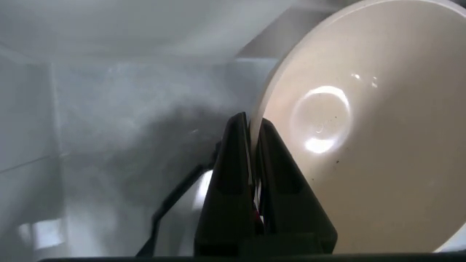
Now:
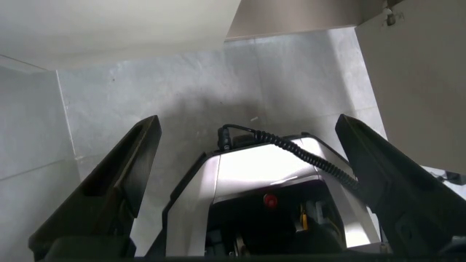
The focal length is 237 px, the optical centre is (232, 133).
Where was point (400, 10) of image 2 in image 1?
hidden
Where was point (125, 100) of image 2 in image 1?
[121, 101]
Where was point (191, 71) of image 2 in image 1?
[190, 81]
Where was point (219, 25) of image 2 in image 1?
[231, 47]
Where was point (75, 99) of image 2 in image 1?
[68, 94]
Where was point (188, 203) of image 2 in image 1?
[180, 213]
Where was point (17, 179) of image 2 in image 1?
[3, 176]
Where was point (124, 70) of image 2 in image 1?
[124, 72]
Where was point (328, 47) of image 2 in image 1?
hidden
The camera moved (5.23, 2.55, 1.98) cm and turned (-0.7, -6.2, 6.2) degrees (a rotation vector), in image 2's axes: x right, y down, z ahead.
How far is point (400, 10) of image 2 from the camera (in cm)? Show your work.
Match in image 1: hidden, so can't triangulate
Estimated depth ≈ 48.0 cm
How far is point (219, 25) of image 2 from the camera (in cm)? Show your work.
Match in image 1: (231, 47)
Lens distortion: small
With the camera's turn undone = (231, 47) rotated by (0.7, 6.2, -6.2) degrees = (247, 43)
Shift in x = 247 − 219 = 28 px
Pixels from centre = 247 − 232 = 15 px
Depth = (focal length × move right − pixels from centre × move ahead) / shift = (237 × 5.23 − 15 × 1.98) / 28 = (1239.51 − 29.7) / 28 = 1209.81 / 28 = 43.2 cm
